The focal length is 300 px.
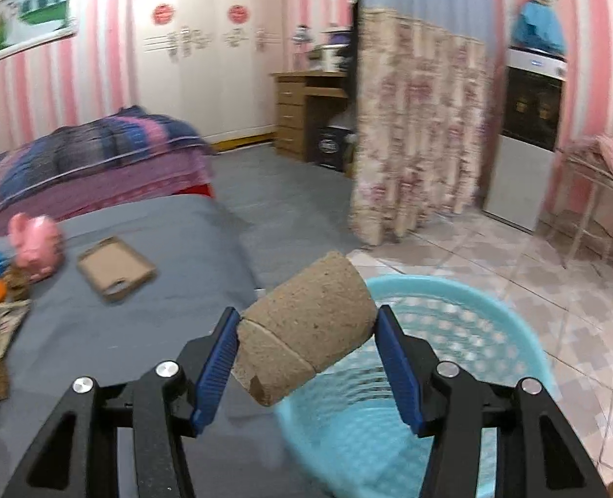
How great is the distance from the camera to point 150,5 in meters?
1.66

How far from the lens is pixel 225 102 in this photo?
256.9cm

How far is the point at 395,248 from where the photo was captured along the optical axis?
130.0 cm

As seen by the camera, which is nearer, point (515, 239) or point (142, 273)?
point (142, 273)

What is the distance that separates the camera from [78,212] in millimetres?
997

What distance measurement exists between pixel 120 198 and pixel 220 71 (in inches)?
76.19

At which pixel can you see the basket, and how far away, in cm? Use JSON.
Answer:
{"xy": [494, 344], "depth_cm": 27.8}

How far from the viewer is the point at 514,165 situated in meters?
1.34

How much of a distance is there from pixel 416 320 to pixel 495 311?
3.92 inches

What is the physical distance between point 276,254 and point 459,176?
984 millimetres

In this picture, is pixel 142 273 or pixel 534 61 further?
pixel 534 61

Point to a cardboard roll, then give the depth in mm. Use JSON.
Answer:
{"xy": [305, 334], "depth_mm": 113}

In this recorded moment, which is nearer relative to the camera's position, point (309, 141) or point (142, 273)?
point (142, 273)

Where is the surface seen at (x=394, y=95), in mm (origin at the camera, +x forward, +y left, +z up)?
(917, -306, 528)

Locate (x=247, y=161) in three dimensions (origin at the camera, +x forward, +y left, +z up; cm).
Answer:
(245.7, 50.0, 73.9)

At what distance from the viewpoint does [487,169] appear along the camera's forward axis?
157.4 centimetres

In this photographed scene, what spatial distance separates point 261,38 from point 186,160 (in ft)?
6.92

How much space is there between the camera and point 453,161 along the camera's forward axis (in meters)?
1.29

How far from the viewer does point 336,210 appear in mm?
1626
